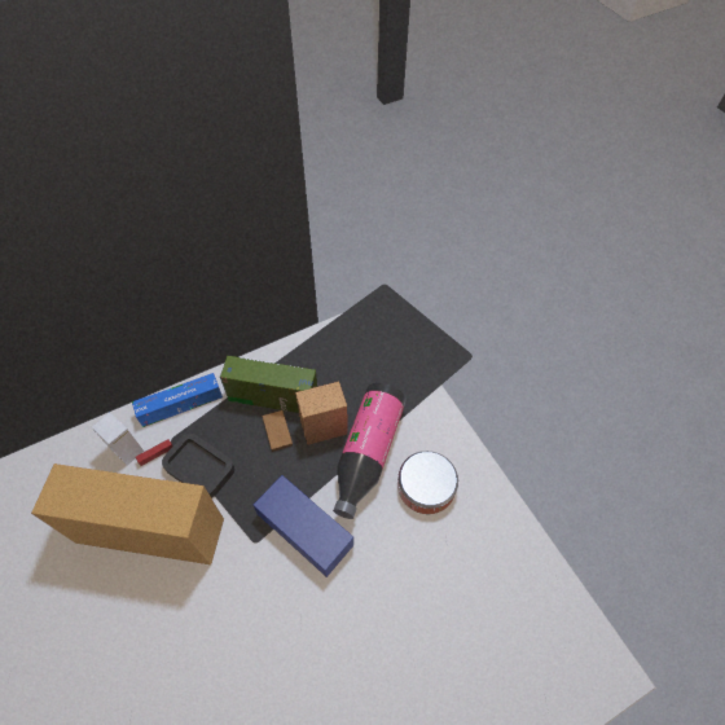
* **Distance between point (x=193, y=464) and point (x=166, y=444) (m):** 0.051
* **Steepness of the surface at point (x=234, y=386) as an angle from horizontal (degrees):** 89
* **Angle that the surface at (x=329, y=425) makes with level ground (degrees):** 90
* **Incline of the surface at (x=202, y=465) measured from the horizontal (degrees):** 0
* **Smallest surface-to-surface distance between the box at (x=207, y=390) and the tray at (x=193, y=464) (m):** 0.049
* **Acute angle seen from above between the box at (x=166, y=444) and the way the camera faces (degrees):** 56
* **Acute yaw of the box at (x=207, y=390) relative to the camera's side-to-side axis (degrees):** 24
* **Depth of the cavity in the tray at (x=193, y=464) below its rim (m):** 0.011
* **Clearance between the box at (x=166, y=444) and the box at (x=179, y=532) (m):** 0.056
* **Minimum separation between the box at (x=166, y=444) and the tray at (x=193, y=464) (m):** 0.006
